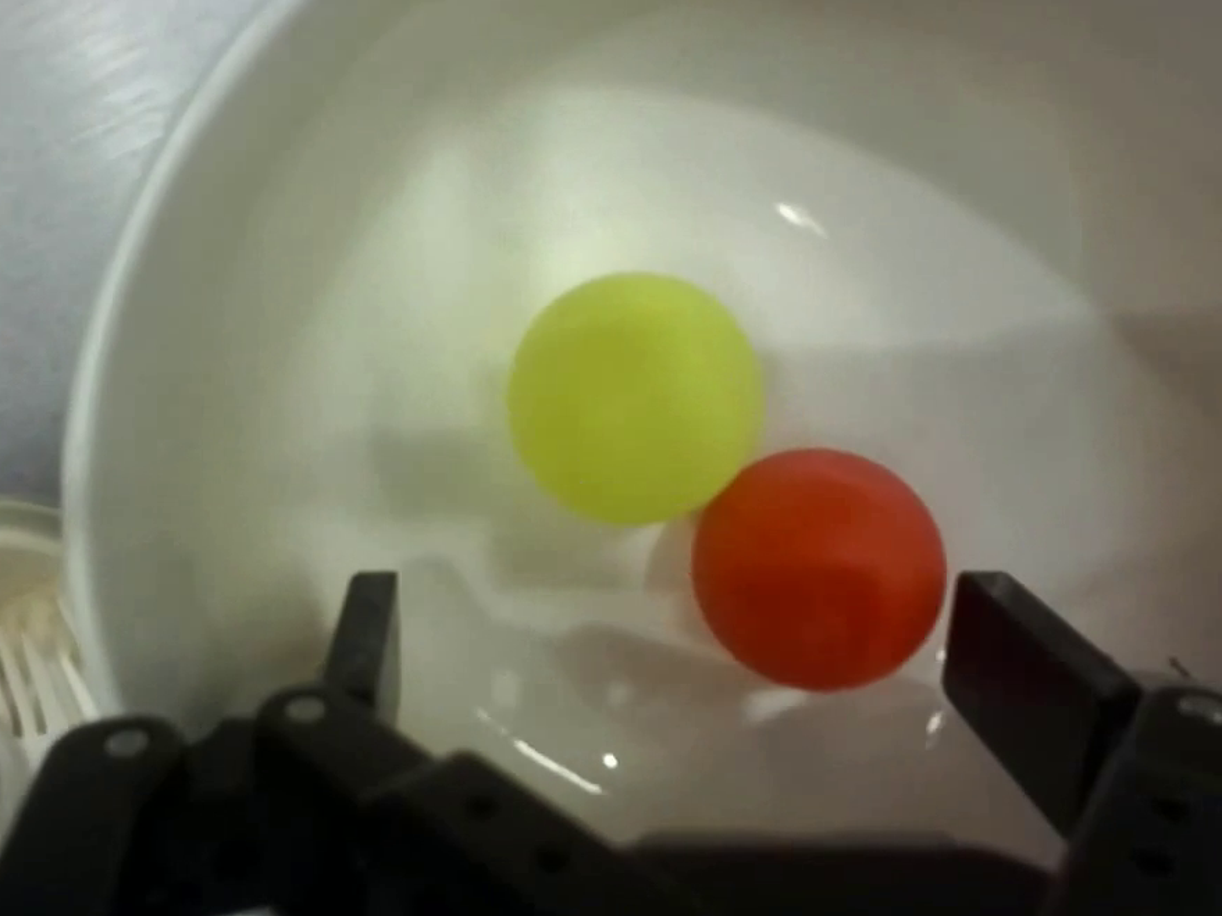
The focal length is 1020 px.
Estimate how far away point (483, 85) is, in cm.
14.6
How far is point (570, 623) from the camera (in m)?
0.193
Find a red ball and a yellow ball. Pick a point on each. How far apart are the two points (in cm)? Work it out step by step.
Red ball: at (818, 553), depth ≈ 16.0 cm
Yellow ball: at (638, 377), depth ≈ 16.8 cm
Difference in the image plane ≈ 3.9 cm
Depth difference = 16.8 - 16.0 = 0.8 cm
Distance = sqrt(difference in the image plane^2 + depth difference^2) = sqrt(3.9^2 + 0.8^2) = 4.0 cm
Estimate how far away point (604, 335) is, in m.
0.168
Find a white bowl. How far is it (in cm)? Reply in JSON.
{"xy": [978, 171], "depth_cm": 16.1}
